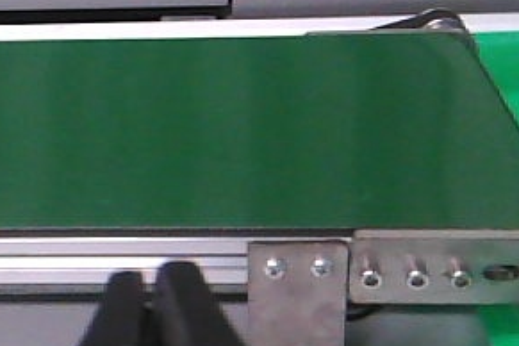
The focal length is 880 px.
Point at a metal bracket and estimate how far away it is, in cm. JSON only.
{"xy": [296, 279], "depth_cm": 29.7}
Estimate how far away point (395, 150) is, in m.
0.330
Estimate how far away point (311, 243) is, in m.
0.291
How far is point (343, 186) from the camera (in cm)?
31.3
